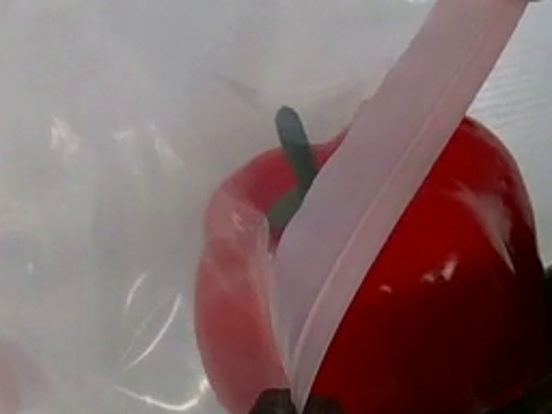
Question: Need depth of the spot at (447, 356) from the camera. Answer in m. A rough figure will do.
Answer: It's about 0.15 m away.

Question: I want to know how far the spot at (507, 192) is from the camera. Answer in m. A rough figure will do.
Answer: Depth: 0.16 m.

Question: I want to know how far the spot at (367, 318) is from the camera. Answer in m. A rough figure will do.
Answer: 0.15 m, roughly.

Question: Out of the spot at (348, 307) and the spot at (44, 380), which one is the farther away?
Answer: The spot at (44, 380) is deeper.

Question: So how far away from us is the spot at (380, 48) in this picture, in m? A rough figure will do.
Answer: I'd say 0.29 m.

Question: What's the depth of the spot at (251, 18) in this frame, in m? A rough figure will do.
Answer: Roughly 0.29 m.

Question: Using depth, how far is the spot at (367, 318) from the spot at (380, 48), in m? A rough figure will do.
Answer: Roughly 0.16 m.

